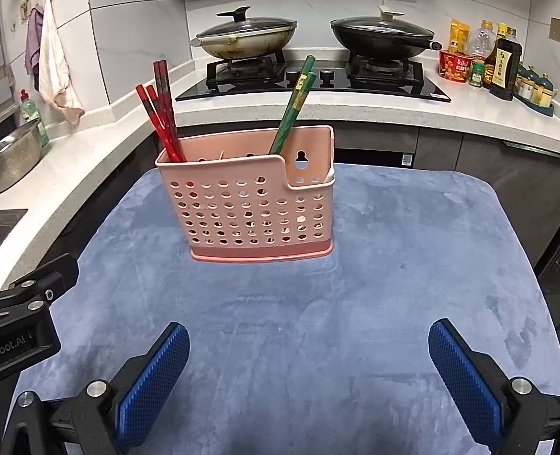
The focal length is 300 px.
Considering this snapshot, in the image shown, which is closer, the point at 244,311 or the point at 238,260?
the point at 244,311

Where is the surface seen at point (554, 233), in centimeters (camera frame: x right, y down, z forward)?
(97.7, 0.4, 72.2)

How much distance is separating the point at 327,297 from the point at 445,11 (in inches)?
47.14

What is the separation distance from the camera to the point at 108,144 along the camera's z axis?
1.969 ft

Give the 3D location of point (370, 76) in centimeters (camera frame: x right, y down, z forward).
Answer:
(25.6, -45.2, 76.8)

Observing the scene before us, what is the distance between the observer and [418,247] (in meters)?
0.36

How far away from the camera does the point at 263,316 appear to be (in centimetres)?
31.3

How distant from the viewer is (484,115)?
592 millimetres

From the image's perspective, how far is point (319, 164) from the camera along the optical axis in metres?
0.34

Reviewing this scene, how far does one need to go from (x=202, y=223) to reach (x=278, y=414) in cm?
22.4

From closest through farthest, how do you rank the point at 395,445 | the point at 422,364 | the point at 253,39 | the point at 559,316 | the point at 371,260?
the point at 395,445 < the point at 422,364 < the point at 371,260 < the point at 253,39 < the point at 559,316

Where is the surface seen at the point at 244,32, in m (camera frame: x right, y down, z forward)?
(-0.114, -0.548, 0.704)

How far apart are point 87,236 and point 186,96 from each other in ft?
1.58

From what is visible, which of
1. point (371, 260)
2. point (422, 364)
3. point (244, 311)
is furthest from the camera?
point (371, 260)

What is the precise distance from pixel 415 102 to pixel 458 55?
458mm

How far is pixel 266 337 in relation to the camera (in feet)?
0.96

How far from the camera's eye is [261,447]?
0.21 metres

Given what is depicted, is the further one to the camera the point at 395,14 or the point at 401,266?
the point at 395,14

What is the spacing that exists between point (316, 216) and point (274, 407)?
207 mm

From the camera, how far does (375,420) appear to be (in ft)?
0.71

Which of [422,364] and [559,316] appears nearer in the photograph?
[422,364]

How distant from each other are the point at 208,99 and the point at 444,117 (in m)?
0.60

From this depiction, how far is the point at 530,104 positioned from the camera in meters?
0.70
